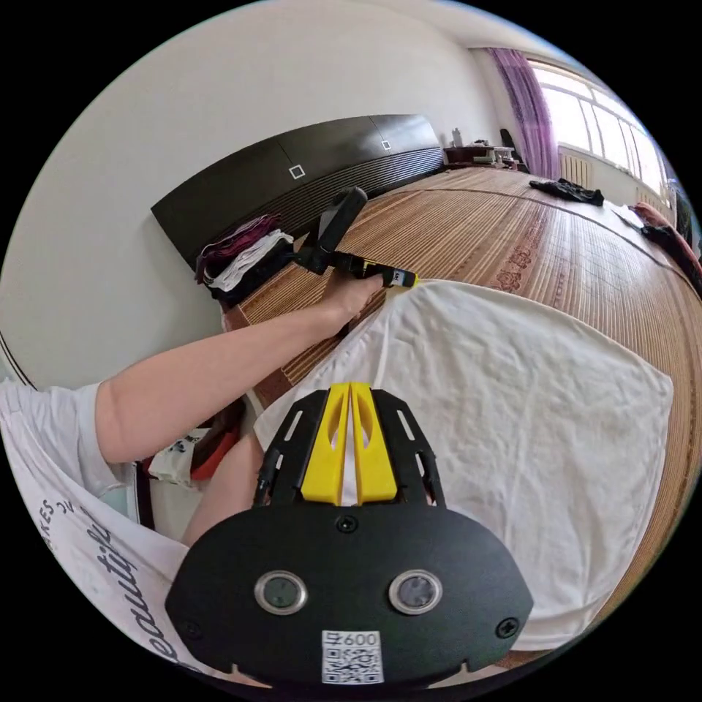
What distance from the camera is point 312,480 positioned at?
0.06 meters

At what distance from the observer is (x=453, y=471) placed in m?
0.20

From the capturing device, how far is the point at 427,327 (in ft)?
1.11

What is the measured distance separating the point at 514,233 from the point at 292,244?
2.788 feet

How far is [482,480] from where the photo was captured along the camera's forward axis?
0.18 metres

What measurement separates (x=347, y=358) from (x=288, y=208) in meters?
1.29

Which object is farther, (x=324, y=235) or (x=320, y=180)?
(x=320, y=180)

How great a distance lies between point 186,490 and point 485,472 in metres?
1.79

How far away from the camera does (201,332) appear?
1.26m

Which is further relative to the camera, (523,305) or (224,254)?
(224,254)

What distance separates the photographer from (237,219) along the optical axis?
95.8 centimetres

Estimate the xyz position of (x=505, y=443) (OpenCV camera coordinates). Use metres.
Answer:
(0.182, 0.096, 0.191)

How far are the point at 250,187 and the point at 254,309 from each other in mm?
961

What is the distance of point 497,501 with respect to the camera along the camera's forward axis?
15.8 cm

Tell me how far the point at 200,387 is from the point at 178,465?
1396mm

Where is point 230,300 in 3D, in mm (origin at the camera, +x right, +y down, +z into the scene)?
(-487, -247, 733)

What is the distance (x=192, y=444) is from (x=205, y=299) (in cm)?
100.7

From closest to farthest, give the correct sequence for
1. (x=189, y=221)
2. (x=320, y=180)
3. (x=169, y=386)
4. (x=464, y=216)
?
1. (x=169, y=386)
2. (x=464, y=216)
3. (x=189, y=221)
4. (x=320, y=180)

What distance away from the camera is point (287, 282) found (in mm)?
672

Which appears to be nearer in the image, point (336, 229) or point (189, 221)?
point (336, 229)

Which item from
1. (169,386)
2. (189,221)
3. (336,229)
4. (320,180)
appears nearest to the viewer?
(169,386)

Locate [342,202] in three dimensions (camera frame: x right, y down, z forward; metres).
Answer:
(-0.013, -0.245, 0.265)

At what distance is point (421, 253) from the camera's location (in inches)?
20.13
